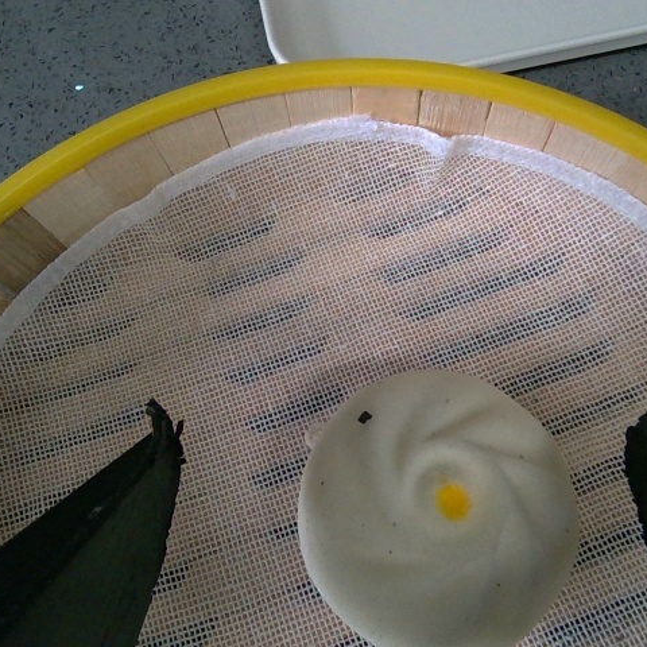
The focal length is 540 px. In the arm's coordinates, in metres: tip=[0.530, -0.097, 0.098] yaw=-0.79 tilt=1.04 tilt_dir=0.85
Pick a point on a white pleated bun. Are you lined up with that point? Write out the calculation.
White pleated bun: at (438, 526)
Going straight down, the gripper lands at: (395, 444)
Error right in the picture ≈ 0.006 m
Error up in the picture ≈ -0.015 m
Picture right, in the arm's axes = (cos(yaw), sin(yaw)) = (cos(-0.79), sin(-0.79)) = (0.704, -0.710)
Picture up, in the arm's axes = (-sin(yaw), cos(yaw)) = (0.710, 0.704)
Move = error right * picture right + error up * picture up = 0.006 * (0.704, -0.710) + (-0.015) * (0.710, 0.704) = (-0.006, -0.015) m
Goal = tip + move = (0.530, -0.097) + (-0.006, -0.015) = (0.524, -0.112) m
Distance to move = sqrt((-0.006)^2 + (-0.015)^2) = 0.016 m
Lined up (within 0.02 m)? 0.016 < 0.02, so yes
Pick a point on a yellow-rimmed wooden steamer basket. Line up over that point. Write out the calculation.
Yellow-rimmed wooden steamer basket: at (95, 150)
Going straight down, the gripper lands at: (395, 444)
Error right in the picture ≈ -0.066 m
Error up in the picture ≈ 0.064 m
Picture right, in the arm's axes = (cos(yaw), sin(yaw)) = (cos(-0.79), sin(-0.79)) = (0.704, -0.710)
Picture up, in the arm's axes = (-sin(yaw), cos(yaw)) = (0.710, 0.704)
Move = error right * picture right + error up * picture up = -0.066 * (0.704, -0.710) + 0.064 * (0.710, 0.704) = (-0.001, 0.092) m
Goal = tip + move = (0.530, -0.097) + (-0.001, 0.092) = (0.529, -0.005) m
Distance to move = sqrt((-0.001)^2 + 0.092^2) = 0.092 m
Lined up before the move (within 0.02 m)? 0.092 >= 0.02, so no
